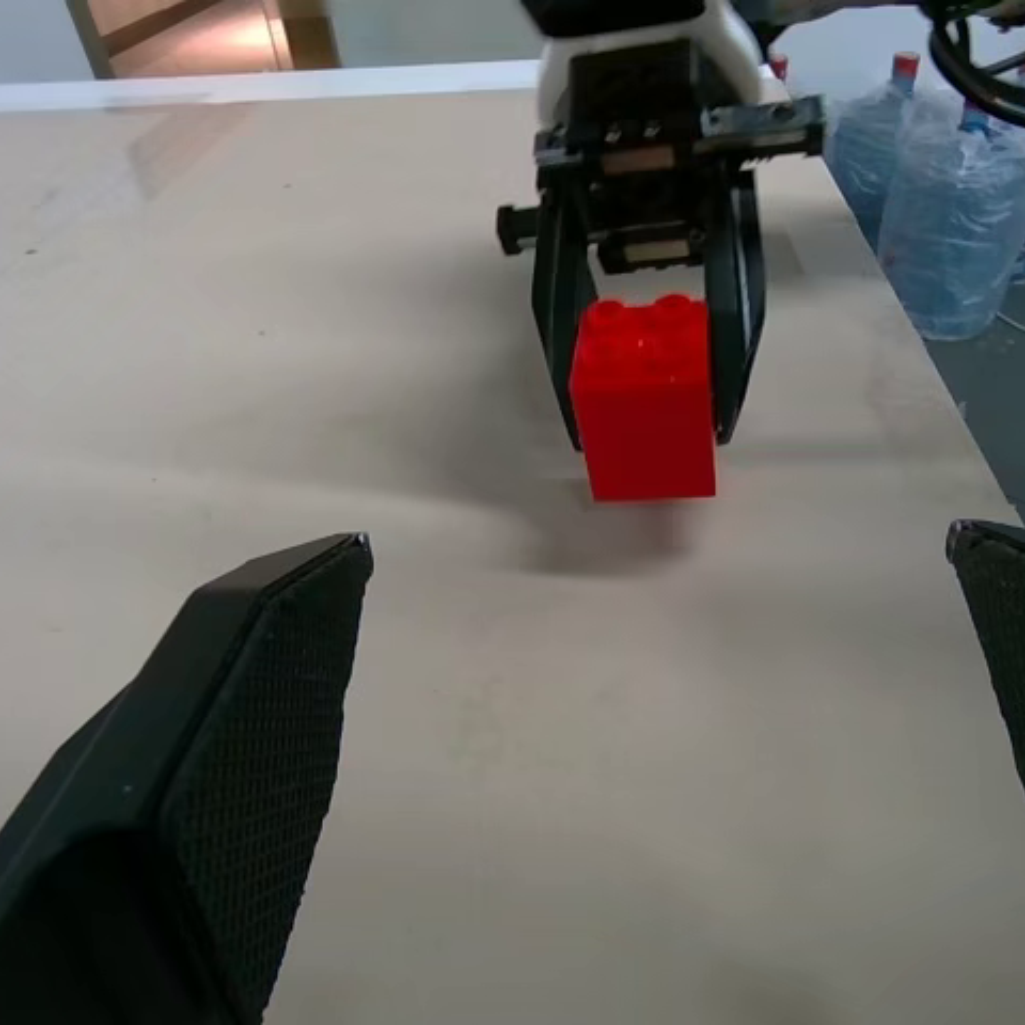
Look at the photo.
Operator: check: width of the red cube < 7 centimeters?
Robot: Yes.
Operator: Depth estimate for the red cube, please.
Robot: The distance between the lens and the red cube is 18.5 centimeters.
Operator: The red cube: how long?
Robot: At full length, the red cube measures close to 4.5 centimeters.
